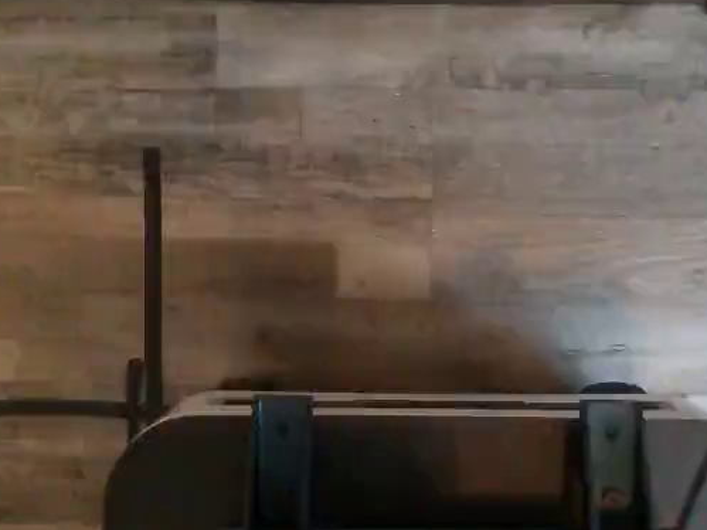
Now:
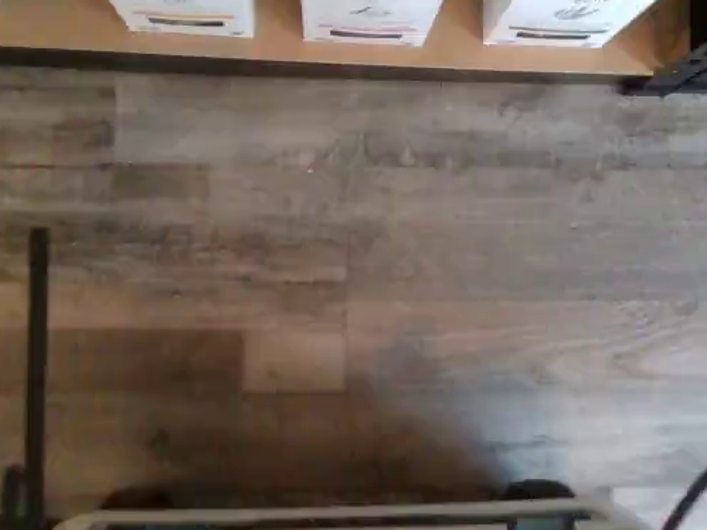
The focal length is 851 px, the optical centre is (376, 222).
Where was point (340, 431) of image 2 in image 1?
[426, 337]
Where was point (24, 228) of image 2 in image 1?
[138, 148]
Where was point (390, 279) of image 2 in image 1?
[473, 197]
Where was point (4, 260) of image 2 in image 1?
[122, 176]
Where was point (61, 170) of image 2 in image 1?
[170, 94]
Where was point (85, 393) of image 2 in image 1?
[196, 297]
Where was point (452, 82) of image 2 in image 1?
[537, 4]
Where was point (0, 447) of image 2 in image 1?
[122, 342]
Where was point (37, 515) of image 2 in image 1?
[157, 402]
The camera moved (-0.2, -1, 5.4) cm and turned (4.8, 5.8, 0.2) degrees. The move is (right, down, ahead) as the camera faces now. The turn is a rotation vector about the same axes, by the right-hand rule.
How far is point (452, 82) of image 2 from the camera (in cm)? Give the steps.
Same point in image 1: (537, 4)
Lens distortion: small
Without the rotation = (537, 4) rotated by (-4.8, -5.8, -0.2) degrees = (446, 81)
Shift in x = 446 - 452 = -6 px, too small to triangulate
Estimated depth ≈ 93.4 cm
